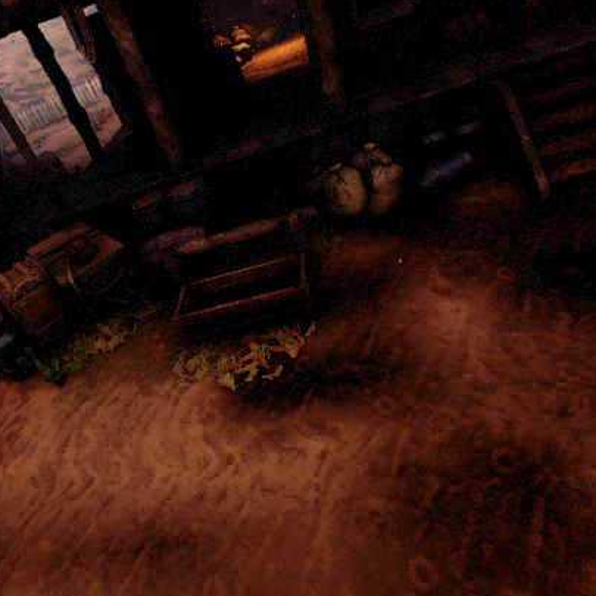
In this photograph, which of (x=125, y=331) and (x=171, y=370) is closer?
(x=171, y=370)

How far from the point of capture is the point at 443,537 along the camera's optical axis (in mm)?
2998

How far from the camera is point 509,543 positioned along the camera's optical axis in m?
2.89

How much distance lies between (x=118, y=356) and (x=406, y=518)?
3943 millimetres

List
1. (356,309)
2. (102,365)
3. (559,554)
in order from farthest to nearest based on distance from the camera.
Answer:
(102,365), (356,309), (559,554)

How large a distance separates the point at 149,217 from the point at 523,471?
18.5 feet

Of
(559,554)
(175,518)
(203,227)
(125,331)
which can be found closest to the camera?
(559,554)

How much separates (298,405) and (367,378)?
26.4 inches

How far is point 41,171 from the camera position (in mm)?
7318

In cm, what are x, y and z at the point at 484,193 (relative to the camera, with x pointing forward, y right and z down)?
(632, 228, -125)

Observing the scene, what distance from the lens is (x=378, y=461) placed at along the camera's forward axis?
3.56 metres

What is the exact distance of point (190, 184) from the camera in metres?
7.00

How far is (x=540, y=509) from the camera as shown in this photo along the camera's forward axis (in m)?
3.00

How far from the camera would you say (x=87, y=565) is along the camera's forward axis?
340 centimetres

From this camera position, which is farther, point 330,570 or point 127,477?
point 127,477

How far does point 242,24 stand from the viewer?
14878 millimetres

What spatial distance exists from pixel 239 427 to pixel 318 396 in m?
0.78

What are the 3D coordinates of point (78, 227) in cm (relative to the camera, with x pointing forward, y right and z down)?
(730, -351, -109)

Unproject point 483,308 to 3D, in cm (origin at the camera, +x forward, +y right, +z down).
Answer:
(465, 171, 13)

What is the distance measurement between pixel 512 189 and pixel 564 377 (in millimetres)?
3142

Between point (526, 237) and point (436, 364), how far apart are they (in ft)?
6.70

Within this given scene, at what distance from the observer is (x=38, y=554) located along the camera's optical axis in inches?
141
